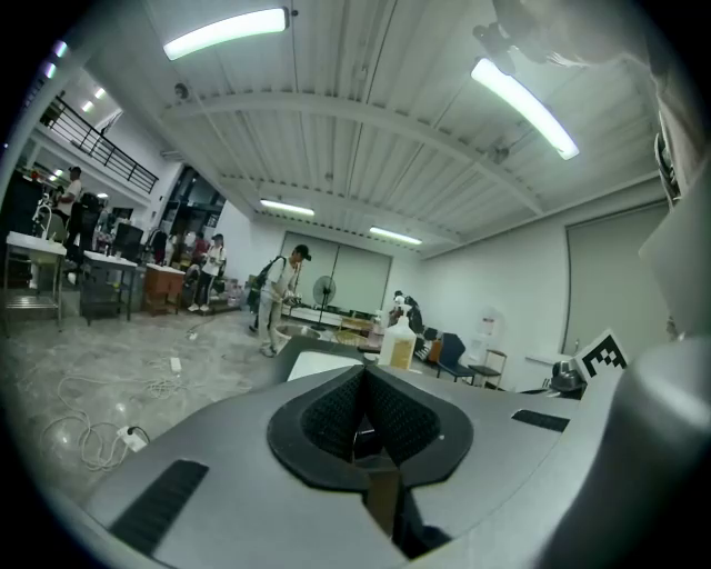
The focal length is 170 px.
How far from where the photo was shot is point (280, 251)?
4.409 meters

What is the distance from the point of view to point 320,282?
14.036ft

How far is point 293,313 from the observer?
4.264 meters

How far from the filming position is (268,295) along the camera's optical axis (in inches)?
79.48

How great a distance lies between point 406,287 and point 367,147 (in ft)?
12.658

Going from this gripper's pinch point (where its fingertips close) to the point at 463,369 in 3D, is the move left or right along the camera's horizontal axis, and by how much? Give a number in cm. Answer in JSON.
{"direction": "right", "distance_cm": 134.8}

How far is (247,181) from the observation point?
2810 mm

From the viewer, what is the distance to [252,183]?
2723mm

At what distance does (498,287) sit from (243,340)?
4350 millimetres

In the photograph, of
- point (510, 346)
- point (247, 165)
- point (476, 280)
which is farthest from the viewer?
point (476, 280)

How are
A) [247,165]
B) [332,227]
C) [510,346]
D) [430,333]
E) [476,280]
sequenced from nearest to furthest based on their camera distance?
1. [510,346]
2. [247,165]
3. [476,280]
4. [430,333]
5. [332,227]

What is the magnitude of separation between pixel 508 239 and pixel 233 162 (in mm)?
5261

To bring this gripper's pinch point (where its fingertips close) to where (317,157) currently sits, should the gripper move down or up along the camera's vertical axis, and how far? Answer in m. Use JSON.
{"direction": "up", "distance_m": 1.934}

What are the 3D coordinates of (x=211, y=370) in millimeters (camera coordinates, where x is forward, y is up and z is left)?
(1270, -885, 1507)

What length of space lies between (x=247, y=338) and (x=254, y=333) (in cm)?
26.6

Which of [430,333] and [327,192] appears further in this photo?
[430,333]

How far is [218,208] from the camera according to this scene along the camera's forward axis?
13.239 feet

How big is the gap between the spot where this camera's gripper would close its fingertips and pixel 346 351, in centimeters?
85.1

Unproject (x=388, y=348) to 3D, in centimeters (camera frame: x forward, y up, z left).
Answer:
(53.2, -21.4, -9.5)

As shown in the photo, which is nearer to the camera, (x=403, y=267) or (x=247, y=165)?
(x=247, y=165)

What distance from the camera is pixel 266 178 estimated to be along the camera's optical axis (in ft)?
8.944

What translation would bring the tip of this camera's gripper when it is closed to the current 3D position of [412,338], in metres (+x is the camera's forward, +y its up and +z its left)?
(0.422, -0.128, -0.169)

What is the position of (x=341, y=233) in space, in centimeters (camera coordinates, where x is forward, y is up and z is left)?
(470.7, 144.2, 51.9)

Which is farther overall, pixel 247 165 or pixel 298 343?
pixel 247 165

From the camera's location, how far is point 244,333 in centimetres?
248.1

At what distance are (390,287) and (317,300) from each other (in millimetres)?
2114

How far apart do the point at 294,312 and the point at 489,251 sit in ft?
15.652
